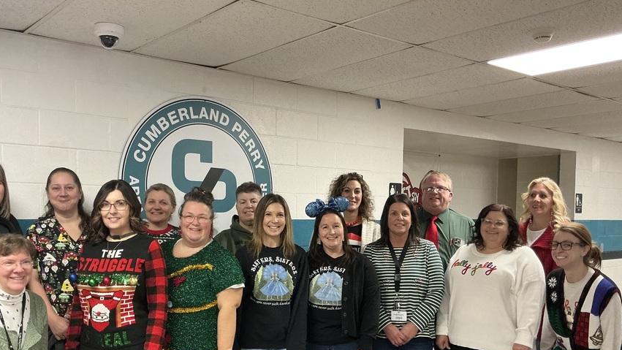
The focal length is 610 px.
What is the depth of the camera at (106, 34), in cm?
320.0
